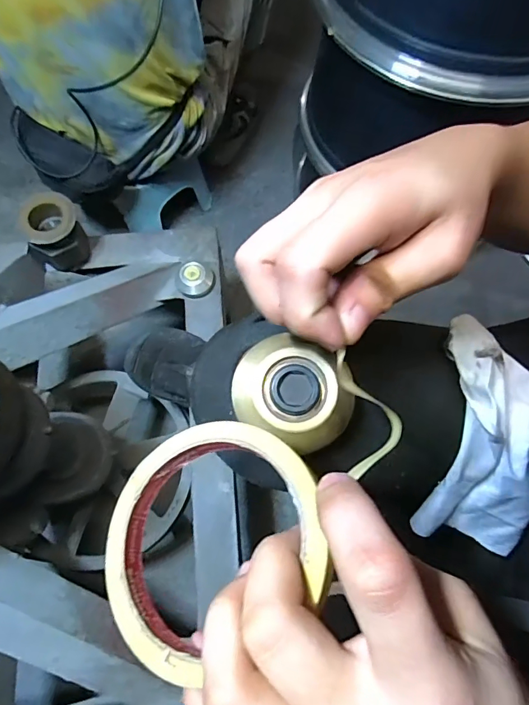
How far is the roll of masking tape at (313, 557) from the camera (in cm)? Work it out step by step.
Endpoints: (198, 424), (197, 688)
Real span ≈ 10.9 cm
Span in pixels = √((198 − 197)² + (688 − 424)²) = 264 px
Focal length ≈ 440 px
Depth = focal length × real span ÷ span in pixels = 440 × 10.9 ÷ 264 = 18.2 cm
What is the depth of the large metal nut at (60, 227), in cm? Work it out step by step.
Endpoints: (39, 194), (71, 271)
Real span ≈ 13.5 cm
Span in pixels = √((71 − 39)² + (271 − 194)²) = 83 px
Depth = focal length × real span ÷ span in pixels = 440 × 13.5 ÷ 83 = 71.6 cm
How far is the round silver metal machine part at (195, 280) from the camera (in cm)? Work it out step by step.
Endpoints: (175, 280), (215, 280)
Real span ≈ 6.6 cm
Span in pixels = 215 − 175 = 40 px
Depth = focal length × real span ÷ span in pixels = 440 × 6.6 ÷ 40 = 72.6 cm
